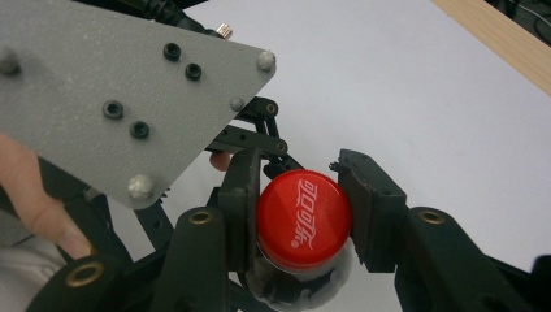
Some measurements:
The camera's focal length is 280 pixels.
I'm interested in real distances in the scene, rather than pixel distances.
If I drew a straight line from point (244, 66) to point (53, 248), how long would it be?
~37.0 cm
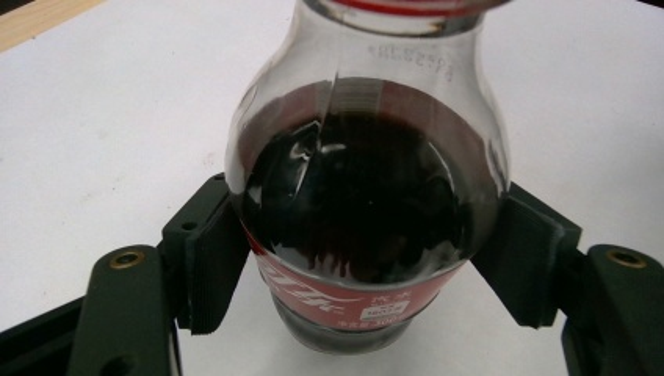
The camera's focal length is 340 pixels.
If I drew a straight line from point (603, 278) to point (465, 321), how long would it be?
~13.0 cm
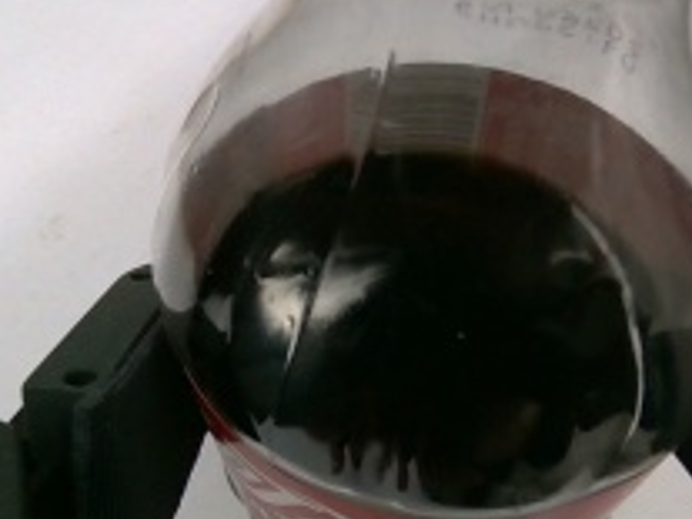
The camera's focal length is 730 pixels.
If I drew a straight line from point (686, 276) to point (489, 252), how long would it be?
~2.2 cm
